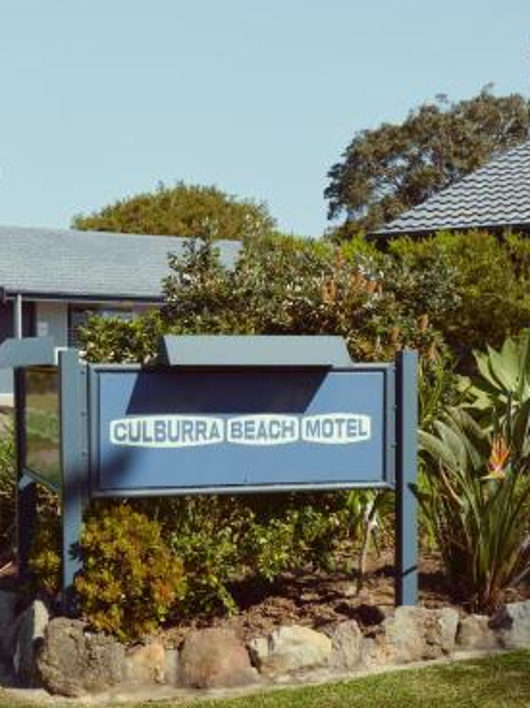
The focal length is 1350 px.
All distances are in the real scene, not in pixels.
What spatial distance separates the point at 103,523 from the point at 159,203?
5057 cm

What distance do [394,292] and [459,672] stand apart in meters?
7.13

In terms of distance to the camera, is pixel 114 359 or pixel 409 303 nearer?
pixel 114 359

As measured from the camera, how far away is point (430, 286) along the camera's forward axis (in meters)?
15.4

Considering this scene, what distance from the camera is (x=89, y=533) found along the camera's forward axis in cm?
685

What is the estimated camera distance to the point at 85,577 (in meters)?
6.78

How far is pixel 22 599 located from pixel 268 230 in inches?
251

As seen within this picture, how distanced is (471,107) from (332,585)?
5241 centimetres

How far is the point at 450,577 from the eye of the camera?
803cm

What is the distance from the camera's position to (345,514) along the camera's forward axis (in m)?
8.04

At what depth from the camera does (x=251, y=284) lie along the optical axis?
11372mm

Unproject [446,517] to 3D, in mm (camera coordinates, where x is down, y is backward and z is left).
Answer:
(961, -7904, -1062)

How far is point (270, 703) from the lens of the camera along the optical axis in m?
6.36

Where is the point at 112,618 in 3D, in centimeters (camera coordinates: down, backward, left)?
(132, -671, 76)

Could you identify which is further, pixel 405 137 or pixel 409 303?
pixel 405 137

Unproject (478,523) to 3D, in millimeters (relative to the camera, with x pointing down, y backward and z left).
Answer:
(961, -7634, -1212)

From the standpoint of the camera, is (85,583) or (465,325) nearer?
(85,583)

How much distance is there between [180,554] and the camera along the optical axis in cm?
714

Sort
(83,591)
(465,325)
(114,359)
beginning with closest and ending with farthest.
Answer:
(83,591)
(114,359)
(465,325)

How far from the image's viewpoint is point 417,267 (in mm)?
16944

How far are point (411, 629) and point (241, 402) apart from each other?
4.96ft

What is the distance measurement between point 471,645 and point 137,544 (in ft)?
6.31

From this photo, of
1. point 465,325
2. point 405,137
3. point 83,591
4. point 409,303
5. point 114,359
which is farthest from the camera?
point 405,137
